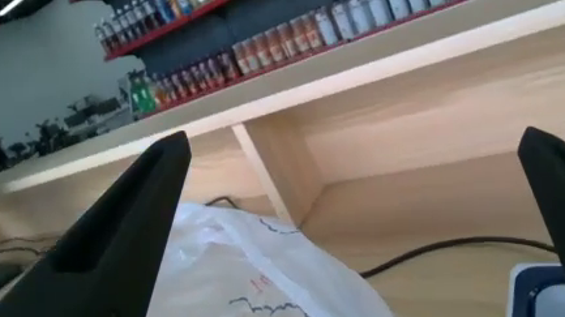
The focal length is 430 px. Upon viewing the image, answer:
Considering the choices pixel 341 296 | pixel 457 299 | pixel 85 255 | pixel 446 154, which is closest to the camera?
pixel 85 255

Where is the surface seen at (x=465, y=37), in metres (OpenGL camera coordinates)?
(0.157, 0.104, -0.351)

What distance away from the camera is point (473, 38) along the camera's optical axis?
0.35m

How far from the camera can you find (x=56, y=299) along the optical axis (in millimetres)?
72

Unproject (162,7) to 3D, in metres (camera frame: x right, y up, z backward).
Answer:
(-0.593, 0.757, -2.199)

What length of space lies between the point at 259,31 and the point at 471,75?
185.3 cm

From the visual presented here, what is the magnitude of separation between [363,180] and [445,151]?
0.12 meters

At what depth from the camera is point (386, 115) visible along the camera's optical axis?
1.729 feet

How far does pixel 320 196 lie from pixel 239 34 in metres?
1.80

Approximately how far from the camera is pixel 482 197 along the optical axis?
430mm

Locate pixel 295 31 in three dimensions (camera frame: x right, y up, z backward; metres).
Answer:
(0.065, 0.595, -2.007)

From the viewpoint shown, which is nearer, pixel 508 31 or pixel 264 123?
pixel 508 31

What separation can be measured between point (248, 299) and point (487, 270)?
0.665 ft

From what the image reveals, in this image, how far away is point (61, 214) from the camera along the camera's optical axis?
37.34 inches

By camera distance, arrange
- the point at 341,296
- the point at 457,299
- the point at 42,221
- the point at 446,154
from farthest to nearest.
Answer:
1. the point at 42,221
2. the point at 446,154
3. the point at 457,299
4. the point at 341,296

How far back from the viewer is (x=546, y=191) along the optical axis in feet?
0.33

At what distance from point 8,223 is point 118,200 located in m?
1.16

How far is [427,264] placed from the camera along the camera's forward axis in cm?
37.7

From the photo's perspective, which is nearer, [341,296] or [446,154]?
[341,296]

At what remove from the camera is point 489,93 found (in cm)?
45.4

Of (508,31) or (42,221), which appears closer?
(508,31)

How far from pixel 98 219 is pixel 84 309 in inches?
0.91

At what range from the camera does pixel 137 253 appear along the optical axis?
91mm
